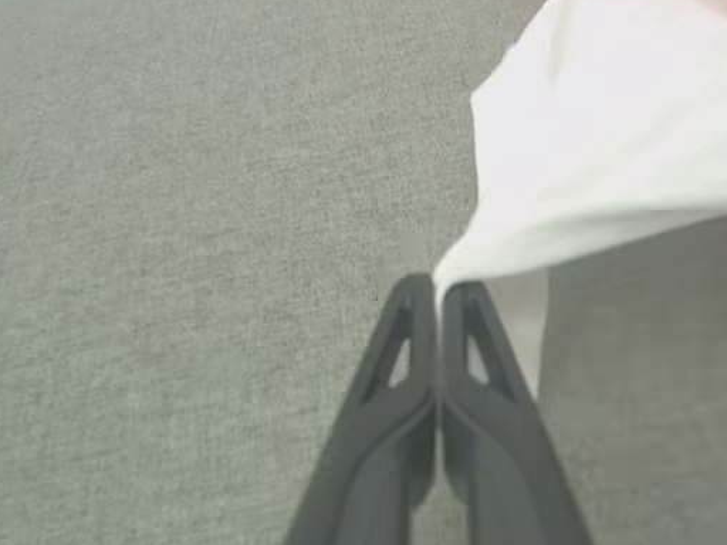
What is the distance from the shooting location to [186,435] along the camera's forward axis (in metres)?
0.17

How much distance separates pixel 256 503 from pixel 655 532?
0.277 ft

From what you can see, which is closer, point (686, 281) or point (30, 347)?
point (686, 281)

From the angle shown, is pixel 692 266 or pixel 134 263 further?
pixel 134 263

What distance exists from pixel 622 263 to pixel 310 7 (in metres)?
0.18

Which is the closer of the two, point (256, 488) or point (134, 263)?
point (256, 488)

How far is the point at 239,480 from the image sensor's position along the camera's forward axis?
16.2cm

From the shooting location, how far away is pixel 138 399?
181 millimetres

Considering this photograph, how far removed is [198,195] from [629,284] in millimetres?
132

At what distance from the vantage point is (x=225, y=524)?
0.513 ft

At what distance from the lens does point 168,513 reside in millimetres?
161

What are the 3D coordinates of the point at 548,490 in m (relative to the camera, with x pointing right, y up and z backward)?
(0.018, -0.021, -0.065)

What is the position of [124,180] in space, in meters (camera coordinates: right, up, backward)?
(-0.076, 0.030, -0.236)

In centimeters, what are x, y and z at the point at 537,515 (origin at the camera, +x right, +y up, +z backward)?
(1.6, -2.2, -6.3)

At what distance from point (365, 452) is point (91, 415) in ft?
0.42

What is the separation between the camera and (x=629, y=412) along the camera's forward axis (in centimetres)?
14.8

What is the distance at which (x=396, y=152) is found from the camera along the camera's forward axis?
0.701 feet

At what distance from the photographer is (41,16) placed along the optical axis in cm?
34.6

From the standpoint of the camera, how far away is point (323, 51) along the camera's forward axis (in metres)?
0.26
